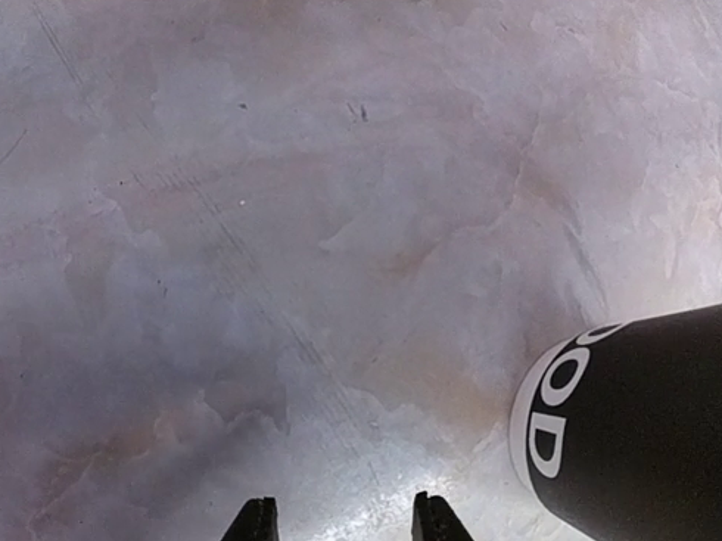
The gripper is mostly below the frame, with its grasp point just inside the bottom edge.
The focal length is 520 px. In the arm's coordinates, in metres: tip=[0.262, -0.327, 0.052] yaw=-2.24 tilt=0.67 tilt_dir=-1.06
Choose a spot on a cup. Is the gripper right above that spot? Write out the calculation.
Cup: at (659, 429)
Where the gripper would land: (298, 469)
Error right in the picture ≈ 0.061 m
Error up in the picture ≈ 0.014 m
Picture right, in the arm's axes = (cos(yaw), sin(yaw)) = (cos(-2.24), sin(-2.24)) = (-0.620, -0.784)
Picture up, in the arm's axes = (-sin(yaw), cos(yaw)) = (0.784, -0.620)
Move = error right · picture right + error up · picture up = 0.061 · (-0.620, -0.784) + 0.014 · (0.784, -0.620) = (-0.027, -0.057) m
New position = tip + move = (0.262, -0.327) + (-0.027, -0.057) = (0.235, -0.384) m
Length of the move = √((-0.027)² + (-0.057)²) = 0.063 m
Lined up (within 0.02 m)? 0.063 ≥ 0.02, so no
